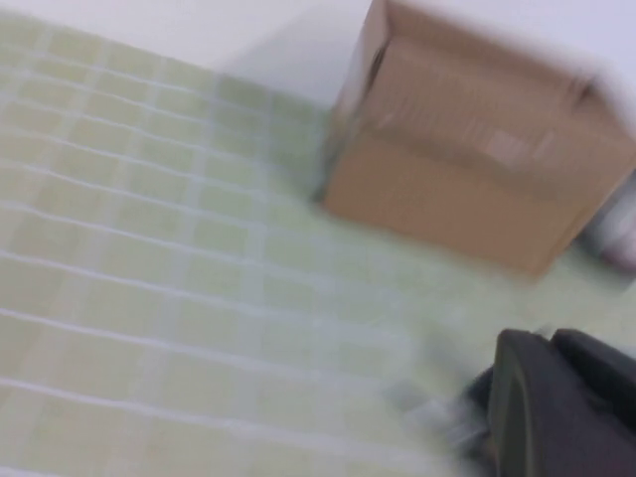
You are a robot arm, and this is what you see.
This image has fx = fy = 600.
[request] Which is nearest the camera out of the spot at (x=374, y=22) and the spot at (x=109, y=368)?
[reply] The spot at (x=109, y=368).
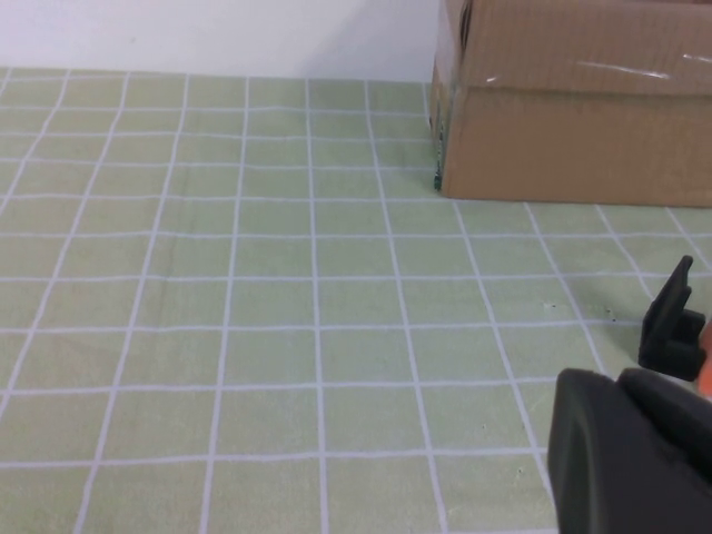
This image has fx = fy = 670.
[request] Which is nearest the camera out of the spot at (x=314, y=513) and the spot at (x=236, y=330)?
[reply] The spot at (x=314, y=513).
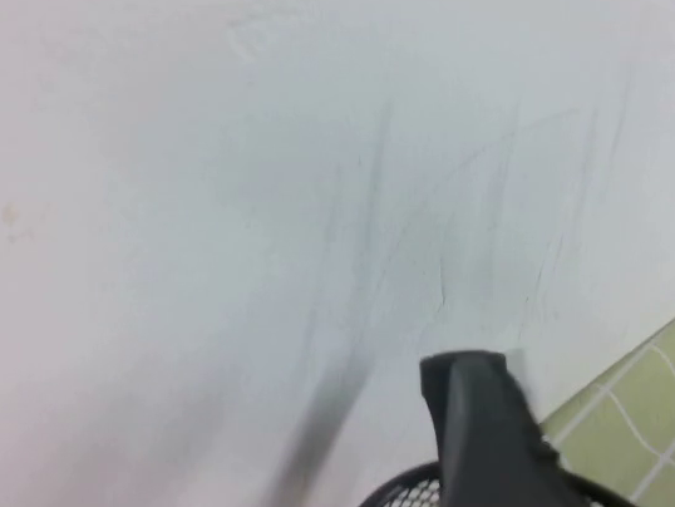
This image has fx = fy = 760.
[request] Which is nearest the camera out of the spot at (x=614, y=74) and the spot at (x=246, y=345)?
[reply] The spot at (x=246, y=345).
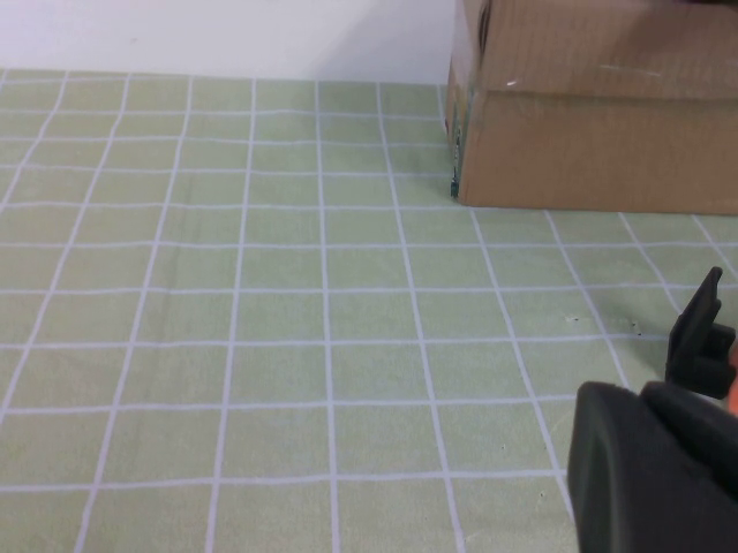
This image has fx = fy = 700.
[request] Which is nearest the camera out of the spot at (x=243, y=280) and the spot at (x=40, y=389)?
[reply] The spot at (x=40, y=389).
